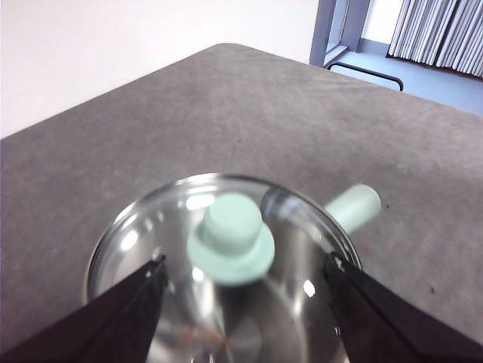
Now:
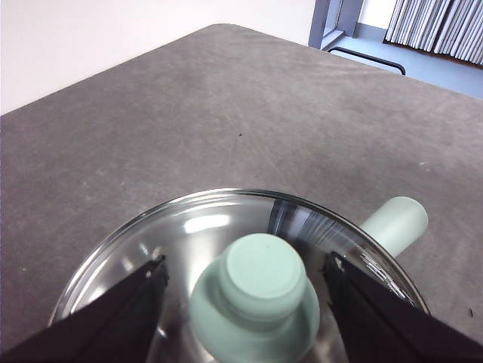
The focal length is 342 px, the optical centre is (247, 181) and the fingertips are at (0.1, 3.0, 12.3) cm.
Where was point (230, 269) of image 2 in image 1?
[211, 214]
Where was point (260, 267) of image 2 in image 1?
[231, 212]
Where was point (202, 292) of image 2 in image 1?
[195, 236]
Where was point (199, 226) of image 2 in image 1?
[197, 202]
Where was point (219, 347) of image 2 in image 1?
[207, 267]
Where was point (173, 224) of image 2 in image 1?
[173, 202]
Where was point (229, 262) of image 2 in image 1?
[211, 209]
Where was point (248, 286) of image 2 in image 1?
[222, 223]
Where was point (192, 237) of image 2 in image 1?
[191, 210]
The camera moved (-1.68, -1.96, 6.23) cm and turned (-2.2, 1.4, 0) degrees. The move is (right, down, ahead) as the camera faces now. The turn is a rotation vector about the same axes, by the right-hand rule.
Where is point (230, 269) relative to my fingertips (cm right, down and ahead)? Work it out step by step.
Same point in image 1: (211, 214)
Lens distortion: small
Without the rotation = (211, 214) rotated by (2.2, -1.4, 0) degrees = (203, 201)
Shift in y = 201 − 269 = -68 px
Pixels from centre = 201 − 181 = 20 px
Depth = (focal length × move down − pixels from centre × move ahead) / shift = (342 × (-1.96) − 20 × 6.23) / (-68) = (-670.32 − 124.6) / (-68) = -794.92 / (-68) = 11.7 cm
Right of the camera = (x − centre x) × depth / focal length = (230 − 247) × 11.7 / 342 = -0.6 cm
Down from the camera = (y − centre y) × depth / focal length = (269 − 181) × 11.7 / 342 = 3.0 cm
Offset = (right, down, depth) − fingertips = (-0.6, 3.0, 11.7) − (0.1, 3.0, 12.3) = (-0.7, 0.0, -0.6) cm
Between the fingers? yes
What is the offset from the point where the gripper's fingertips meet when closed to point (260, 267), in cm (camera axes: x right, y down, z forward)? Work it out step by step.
Same point in image 1: (231, 212)
Lens distortion: small
Without the rotation = (231, 212) rotated by (2.2, -1.4, 0) degrees = (223, 199)
Shift in y = 199 − 267 = -68 px
Pixels from centre = 199 − 181 = 18 px
Depth = (focal length × move down − pixels from centre × move ahead) / shift = (342 × (-1.96) − 18 × 6.23) / (-68) = (-670.32 − 112.14) / (-68) = -782.46 / (-68) = 11.5 cm
Right of the camera = (x − centre x) × depth / focal length = (260 − 247) × 11.5 / 342 = 0.4 cm
Down from the camera = (y − centre y) × depth / focal length = (267 − 181) × 11.5 / 342 = 2.9 cm
Offset = (right, down, depth) − fingertips = (0.4, 2.9, 11.5) − (0.1, 3.0, 12.3) = (0.3, -0.1, -0.8) cm
Between the fingers? yes
